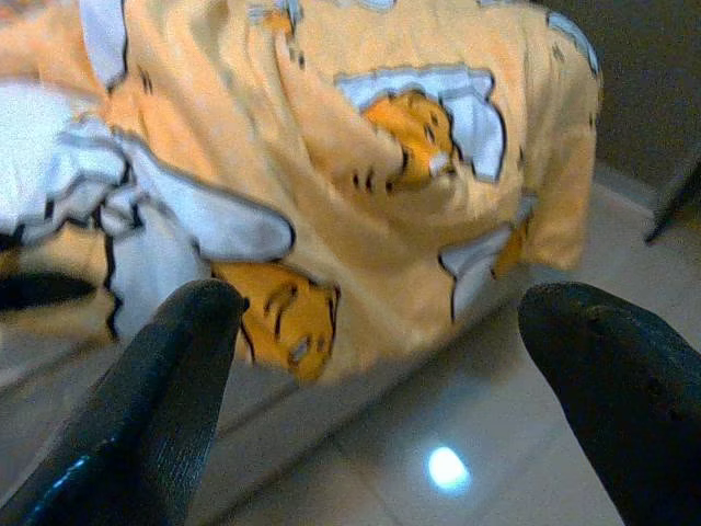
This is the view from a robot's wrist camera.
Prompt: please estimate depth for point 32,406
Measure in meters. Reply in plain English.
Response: The distance from the camera to point 32,406 is 0.347 m.

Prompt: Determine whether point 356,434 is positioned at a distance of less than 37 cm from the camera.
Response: no

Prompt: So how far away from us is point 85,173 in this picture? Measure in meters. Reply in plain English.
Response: From the lens, point 85,173 is about 0.355 m away.

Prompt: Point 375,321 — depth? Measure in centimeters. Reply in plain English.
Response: From the lens, point 375,321 is about 47.1 cm away.

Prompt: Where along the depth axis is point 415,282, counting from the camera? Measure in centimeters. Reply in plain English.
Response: From where the picture was taken, point 415,282 is about 52.6 cm away.

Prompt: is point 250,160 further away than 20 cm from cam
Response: yes

